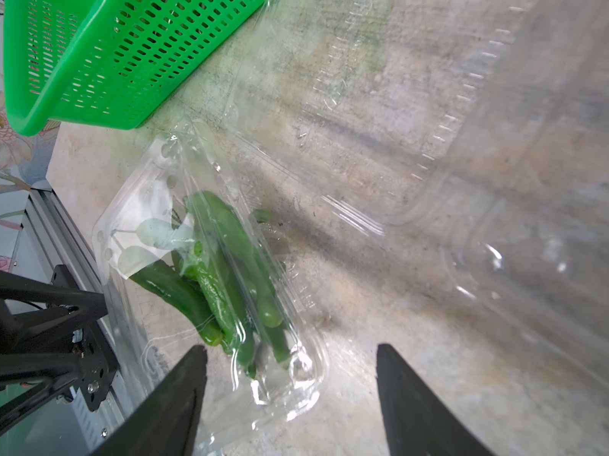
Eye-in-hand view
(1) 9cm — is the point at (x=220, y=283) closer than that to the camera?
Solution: No.
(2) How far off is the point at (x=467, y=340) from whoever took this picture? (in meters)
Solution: Somewhere near 0.142m.
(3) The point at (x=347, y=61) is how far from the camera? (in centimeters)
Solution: Maybe 17.8cm.
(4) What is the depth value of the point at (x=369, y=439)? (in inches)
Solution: I'd estimate 6.4in.
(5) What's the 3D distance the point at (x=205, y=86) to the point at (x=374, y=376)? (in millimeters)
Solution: 271mm or so.
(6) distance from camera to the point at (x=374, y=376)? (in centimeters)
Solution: About 16.2cm.
